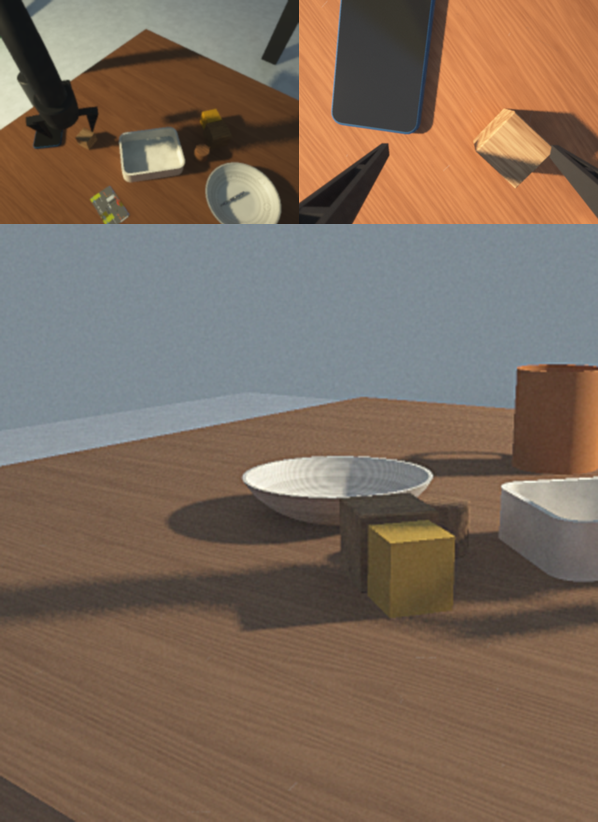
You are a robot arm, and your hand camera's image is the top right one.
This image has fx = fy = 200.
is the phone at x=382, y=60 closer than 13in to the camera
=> yep
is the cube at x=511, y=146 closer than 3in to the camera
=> nope
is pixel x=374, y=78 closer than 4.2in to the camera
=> nope
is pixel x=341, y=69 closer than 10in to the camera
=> yep
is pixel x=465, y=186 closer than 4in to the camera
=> nope
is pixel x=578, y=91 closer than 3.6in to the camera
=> nope
